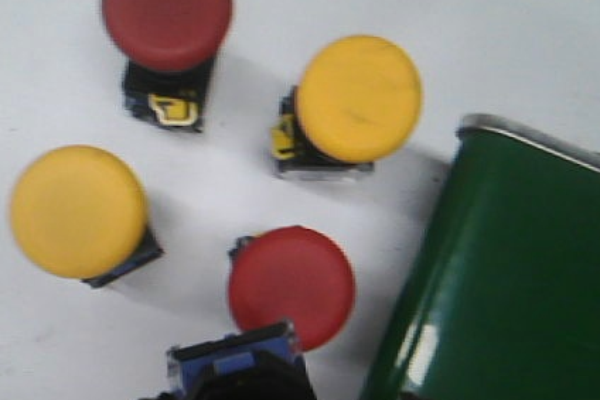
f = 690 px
Is the breadth of the yellow button at column 360, row 89 smaller than 0.8 inches?
Options: No | Yes
Answer: No
Tell me the distance between the camera and the red button at column 167, row 23.
Options: 4.6 inches | 7.9 inches | 2.7 inches
Answer: 7.9 inches
Distance of the red button at column 167, row 23 relative to the yellow button at column 360, row 89?
Options: 2.3 inches | 1.2 inches | 4.3 inches | 0.7 inches
Answer: 2.3 inches
